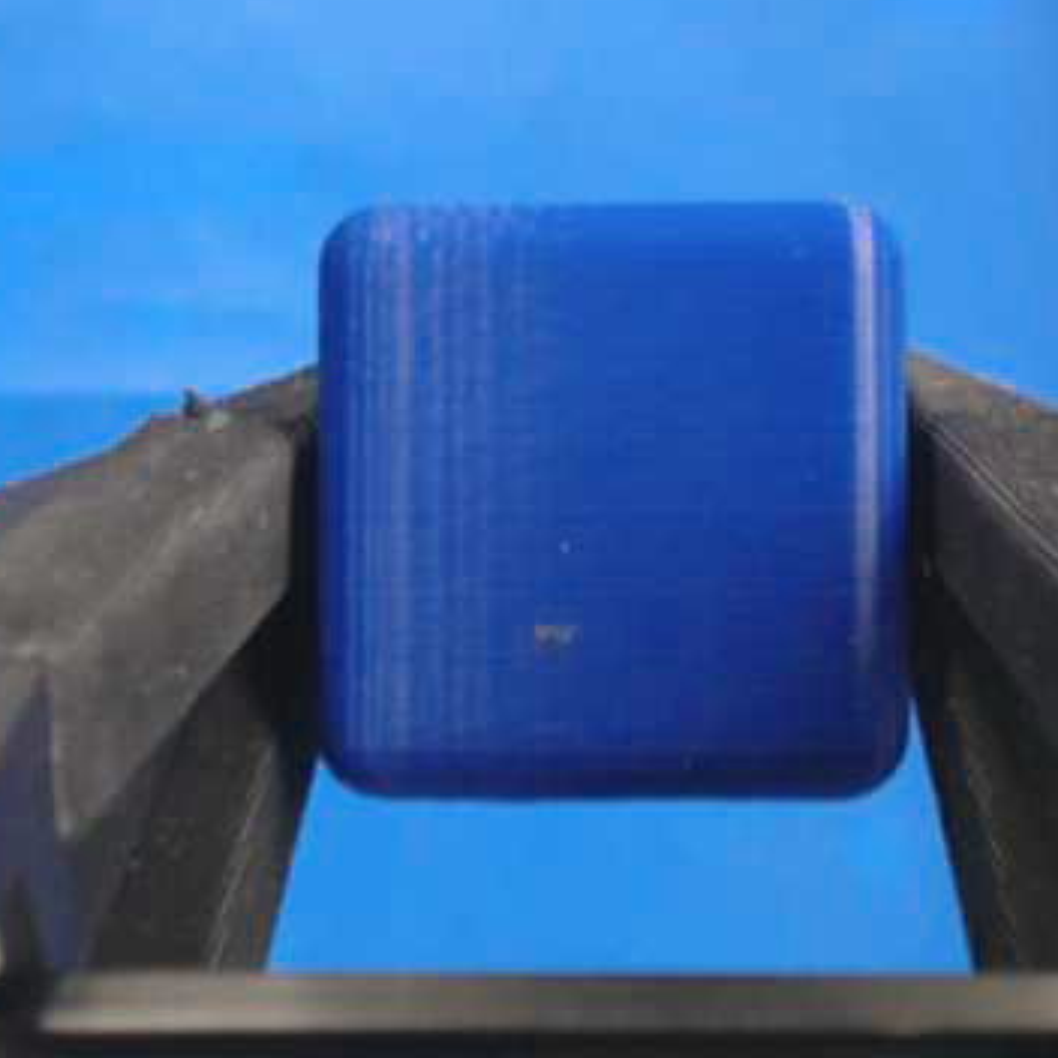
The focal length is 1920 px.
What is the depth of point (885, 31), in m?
0.413
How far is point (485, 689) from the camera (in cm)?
13.4
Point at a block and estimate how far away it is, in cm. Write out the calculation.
Position in the image: (614, 425)
Edge pixels: (608, 209), (614, 795)
Size in the image = sqrt((614 - 608)**2 + (795 - 209)**2) = 586 px
True size ~ 4.2 cm
Depth = focal length * true size / size in the image = 1920 * 4.2 / 586 = 13.8 cm
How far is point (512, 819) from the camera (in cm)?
37.0
